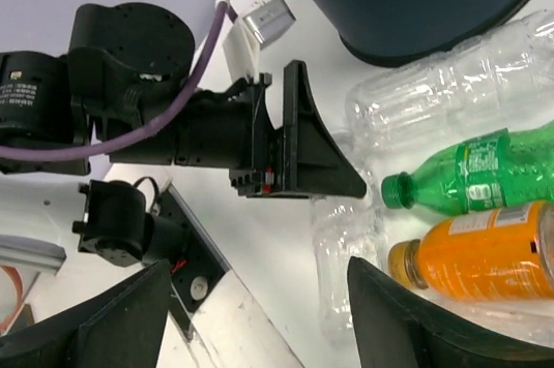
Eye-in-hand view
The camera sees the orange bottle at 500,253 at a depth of 24.8 cm.
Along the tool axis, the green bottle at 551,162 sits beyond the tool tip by 11.0 cm.
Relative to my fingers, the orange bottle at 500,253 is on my right.
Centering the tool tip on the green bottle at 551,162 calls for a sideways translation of 18.4 cm to the right.
